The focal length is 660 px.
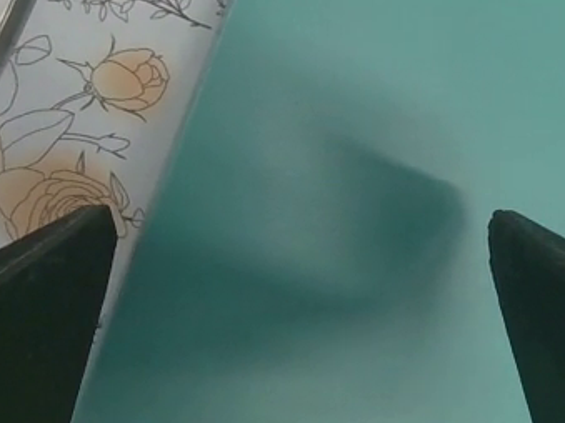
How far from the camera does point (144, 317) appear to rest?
174 mm

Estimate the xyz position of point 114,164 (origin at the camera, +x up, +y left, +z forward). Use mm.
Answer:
(12, 43, 170)

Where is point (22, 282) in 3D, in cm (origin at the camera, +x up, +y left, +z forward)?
(-1.1, 4.1, 10.6)

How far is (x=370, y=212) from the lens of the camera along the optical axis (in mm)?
176

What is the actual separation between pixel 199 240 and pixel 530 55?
102 millimetres

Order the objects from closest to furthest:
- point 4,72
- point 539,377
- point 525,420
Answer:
point 539,377 → point 4,72 → point 525,420

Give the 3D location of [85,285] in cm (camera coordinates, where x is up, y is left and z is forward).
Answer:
(-1.5, 4.0, 13.6)

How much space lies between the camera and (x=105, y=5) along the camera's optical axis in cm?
16.4

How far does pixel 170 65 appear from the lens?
0.549ft

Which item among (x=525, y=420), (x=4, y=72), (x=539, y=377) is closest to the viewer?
(x=539, y=377)

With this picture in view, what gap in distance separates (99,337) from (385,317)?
0.075 meters

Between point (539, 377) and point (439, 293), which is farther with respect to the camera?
point (439, 293)

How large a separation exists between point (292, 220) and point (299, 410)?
0.052m

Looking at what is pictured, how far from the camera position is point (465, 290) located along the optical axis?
181mm

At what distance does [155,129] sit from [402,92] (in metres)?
0.066

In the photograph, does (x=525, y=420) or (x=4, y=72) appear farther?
(x=525, y=420)

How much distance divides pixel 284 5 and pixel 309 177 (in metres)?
0.045

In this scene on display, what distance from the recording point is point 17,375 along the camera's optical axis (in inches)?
4.17

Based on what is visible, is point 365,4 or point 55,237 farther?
point 365,4

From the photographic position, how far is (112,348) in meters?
0.175

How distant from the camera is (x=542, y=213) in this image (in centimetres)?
18.0

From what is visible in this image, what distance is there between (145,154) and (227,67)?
3.1cm

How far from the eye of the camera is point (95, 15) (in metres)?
0.164
